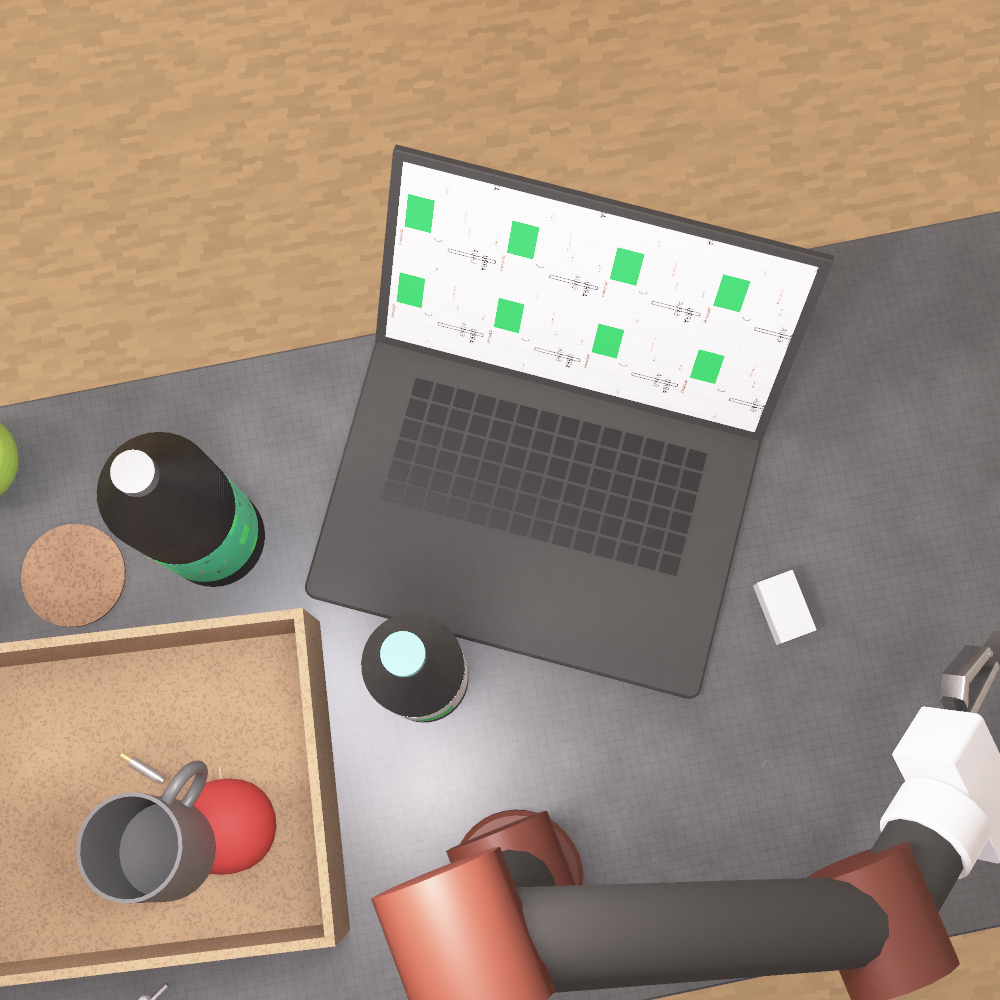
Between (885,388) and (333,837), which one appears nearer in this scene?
(333,837)

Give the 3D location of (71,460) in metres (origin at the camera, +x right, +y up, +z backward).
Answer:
(-0.376, 0.035, -1.391)

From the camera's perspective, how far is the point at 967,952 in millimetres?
2203

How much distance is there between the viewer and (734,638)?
4.478 feet

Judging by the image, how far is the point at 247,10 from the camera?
243.6 cm

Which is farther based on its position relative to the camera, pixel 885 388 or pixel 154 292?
pixel 154 292

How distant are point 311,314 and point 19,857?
1182 millimetres

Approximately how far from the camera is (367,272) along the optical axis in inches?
93.18

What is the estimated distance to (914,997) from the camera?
219.4cm

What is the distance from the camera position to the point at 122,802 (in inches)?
47.06

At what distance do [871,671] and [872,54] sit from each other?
137.1cm

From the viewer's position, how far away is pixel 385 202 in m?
2.385

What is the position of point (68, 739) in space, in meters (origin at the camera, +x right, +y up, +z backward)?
(-0.367, -0.204, -1.348)

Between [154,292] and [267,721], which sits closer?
[267,721]

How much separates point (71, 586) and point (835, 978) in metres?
1.316

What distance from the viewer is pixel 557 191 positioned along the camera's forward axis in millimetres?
1224

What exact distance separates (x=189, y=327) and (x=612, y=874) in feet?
4.249
